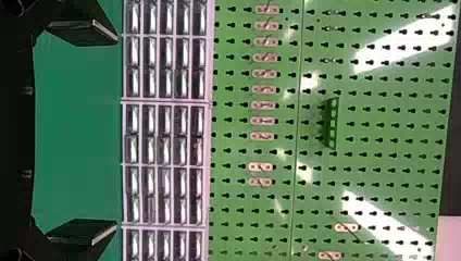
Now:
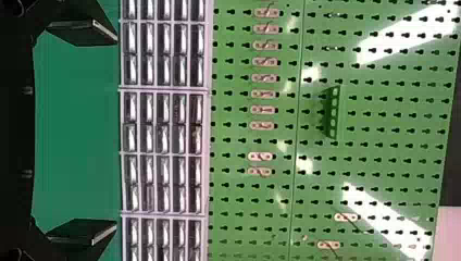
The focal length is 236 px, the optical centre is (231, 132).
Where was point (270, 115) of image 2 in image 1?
[270, 126]
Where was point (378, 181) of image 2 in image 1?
[378, 190]
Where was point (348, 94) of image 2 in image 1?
[347, 105]
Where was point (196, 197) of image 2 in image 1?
[197, 208]
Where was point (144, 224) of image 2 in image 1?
[144, 236]
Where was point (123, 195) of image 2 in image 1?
[124, 206]
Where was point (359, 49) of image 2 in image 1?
[356, 61]
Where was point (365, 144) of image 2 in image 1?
[364, 154]
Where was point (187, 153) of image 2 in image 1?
[188, 165]
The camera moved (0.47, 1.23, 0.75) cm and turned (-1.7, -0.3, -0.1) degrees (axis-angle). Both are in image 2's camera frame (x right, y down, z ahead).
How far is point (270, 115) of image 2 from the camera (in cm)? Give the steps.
Match in image 1: (270, 126)
Lens distortion: small
Corrected for the turn = (270, 126) rotated by (1.7, 0.3, 0.1) degrees = (271, 119)
Disparity in y = 119 - 115 = 4 px, too small to triangulate
Depth ≈ 75.0 cm
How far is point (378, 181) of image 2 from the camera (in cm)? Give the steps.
Match in image 1: (378, 190)
Lens distortion: small
Corrected for the turn = (378, 190) rotated by (1.7, 0.3, 0.1) degrees = (379, 183)
Disparity in y = 183 - 181 = 2 px, too small to triangulate
Depth ≈ 76.9 cm
